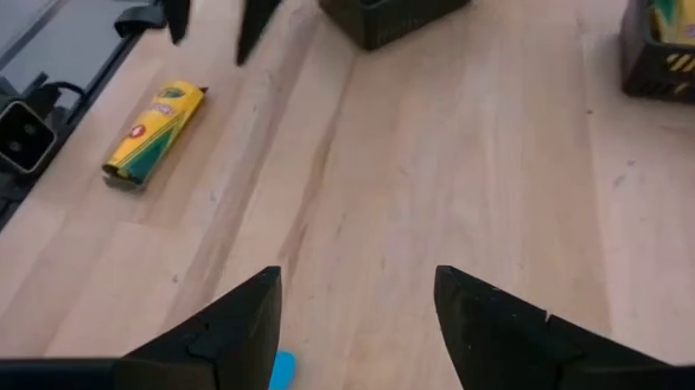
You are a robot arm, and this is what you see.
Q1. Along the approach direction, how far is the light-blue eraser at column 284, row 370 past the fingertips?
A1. For the fingertips to be even with the light-blue eraser at column 284, row 370, the arm must advance 0.074 meters.

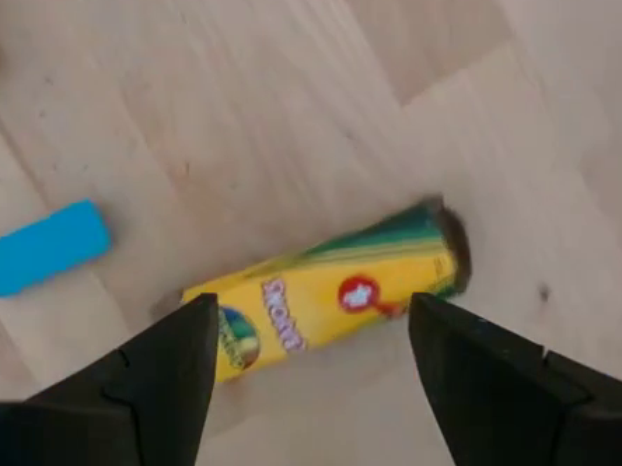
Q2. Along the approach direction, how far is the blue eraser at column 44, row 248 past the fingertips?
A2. For the fingertips to be even with the blue eraser at column 44, row 248, the arm must advance 0.066 meters.

